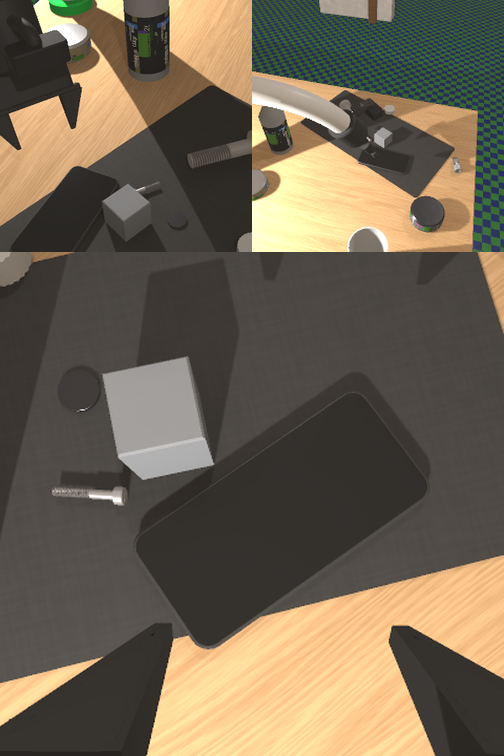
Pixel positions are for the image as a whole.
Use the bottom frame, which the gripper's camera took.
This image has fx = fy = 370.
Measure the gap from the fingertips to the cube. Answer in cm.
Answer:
I estimate 11.0 centimeters.
